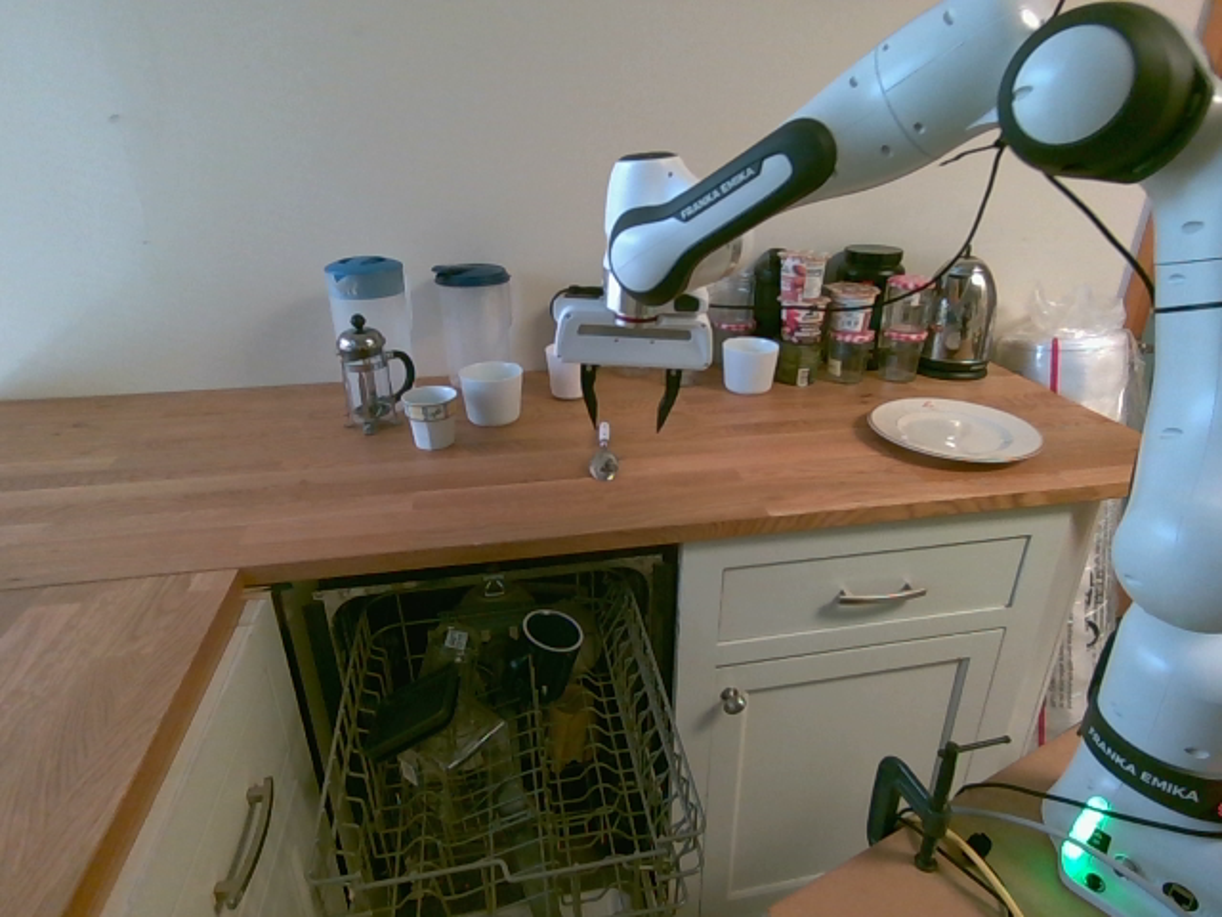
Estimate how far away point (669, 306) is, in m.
0.916
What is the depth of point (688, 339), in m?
0.957
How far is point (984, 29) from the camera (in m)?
0.564
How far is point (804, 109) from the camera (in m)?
0.658
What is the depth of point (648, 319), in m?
0.936
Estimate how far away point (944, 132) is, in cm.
61.8
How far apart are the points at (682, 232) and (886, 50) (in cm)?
22.2
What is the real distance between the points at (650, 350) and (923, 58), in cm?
45.4
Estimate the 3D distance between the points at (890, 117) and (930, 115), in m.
0.030
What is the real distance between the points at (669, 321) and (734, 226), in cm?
24.0
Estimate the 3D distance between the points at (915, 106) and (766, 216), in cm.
14.6
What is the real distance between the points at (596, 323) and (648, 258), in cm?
20.7
